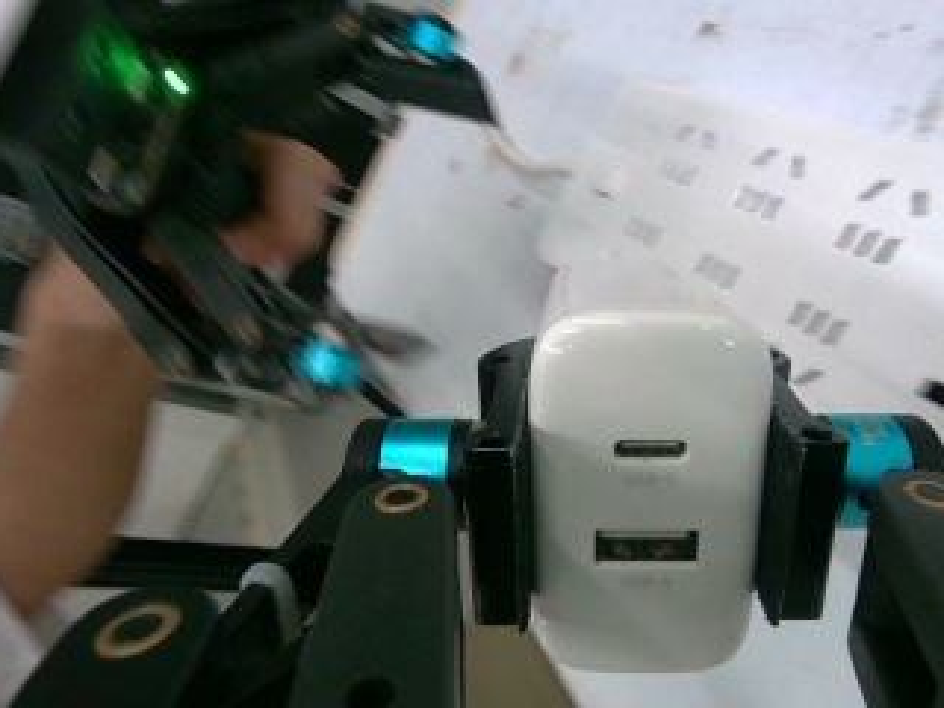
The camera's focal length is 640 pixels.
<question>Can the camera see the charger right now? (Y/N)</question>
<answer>Y</answer>
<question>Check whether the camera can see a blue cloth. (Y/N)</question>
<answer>N</answer>
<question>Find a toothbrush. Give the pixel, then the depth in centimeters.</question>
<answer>There isn't a toothbrush in this view.</answer>
